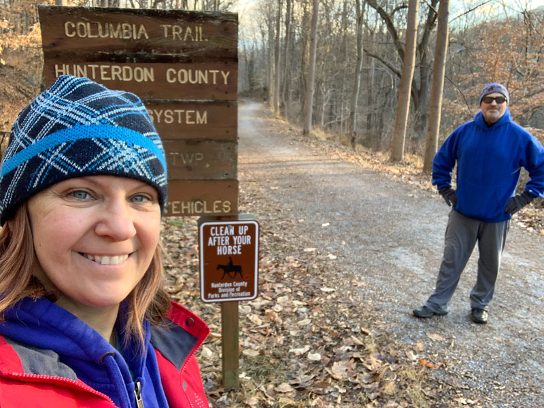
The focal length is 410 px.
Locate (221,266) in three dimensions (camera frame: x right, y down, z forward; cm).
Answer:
(-40, 49, 319)

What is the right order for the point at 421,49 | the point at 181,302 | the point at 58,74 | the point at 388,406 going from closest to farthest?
1. the point at 58,74
2. the point at 388,406
3. the point at 181,302
4. the point at 421,49

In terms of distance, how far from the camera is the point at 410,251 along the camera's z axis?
667cm

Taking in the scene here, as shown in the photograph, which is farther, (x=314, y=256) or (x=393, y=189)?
(x=393, y=189)

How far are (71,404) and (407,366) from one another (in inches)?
132

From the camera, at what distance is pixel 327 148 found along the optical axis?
18.0 meters

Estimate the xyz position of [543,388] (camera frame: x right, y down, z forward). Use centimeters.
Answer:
(230, 157, 344)

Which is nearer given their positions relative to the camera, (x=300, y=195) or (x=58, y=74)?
(x=58, y=74)

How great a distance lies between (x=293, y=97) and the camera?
58.5 meters

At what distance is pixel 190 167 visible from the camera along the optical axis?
3.05 meters

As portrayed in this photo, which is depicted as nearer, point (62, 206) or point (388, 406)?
point (62, 206)

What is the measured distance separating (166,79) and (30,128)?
5.91 ft

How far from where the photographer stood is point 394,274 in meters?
5.79

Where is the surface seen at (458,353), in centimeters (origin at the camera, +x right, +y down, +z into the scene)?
(181, 145, 393)

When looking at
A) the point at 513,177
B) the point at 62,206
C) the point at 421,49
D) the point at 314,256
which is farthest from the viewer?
the point at 421,49

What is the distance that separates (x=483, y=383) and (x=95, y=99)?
380 centimetres

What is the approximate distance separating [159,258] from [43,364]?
0.64 m

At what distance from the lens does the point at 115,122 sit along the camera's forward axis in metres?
1.24

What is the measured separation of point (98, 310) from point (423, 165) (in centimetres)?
1263

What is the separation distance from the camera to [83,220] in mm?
1162

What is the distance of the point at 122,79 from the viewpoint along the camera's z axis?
2803 millimetres

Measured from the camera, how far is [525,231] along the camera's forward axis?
7.57 m

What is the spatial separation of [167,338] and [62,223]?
2.46ft
